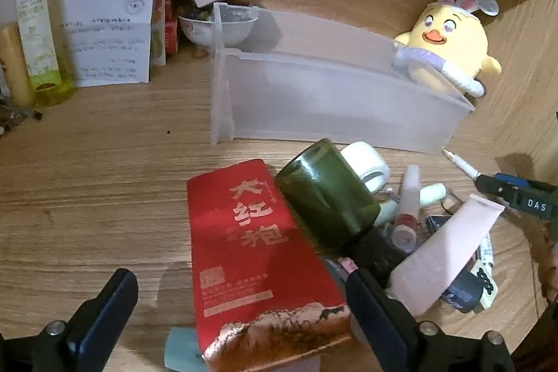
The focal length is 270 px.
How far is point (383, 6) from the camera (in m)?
0.338
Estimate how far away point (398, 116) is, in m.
0.199
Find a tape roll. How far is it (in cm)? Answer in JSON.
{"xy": [362, 158], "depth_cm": 16.5}
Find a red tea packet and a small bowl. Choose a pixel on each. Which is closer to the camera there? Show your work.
Red tea packet: at (269, 304), depth ≈ 9.1 cm
Small bowl: at (199, 31), depth ≈ 27.8 cm
Comparison: 9.1 < 27.8
Closer: red tea packet
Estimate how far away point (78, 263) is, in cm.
13.4
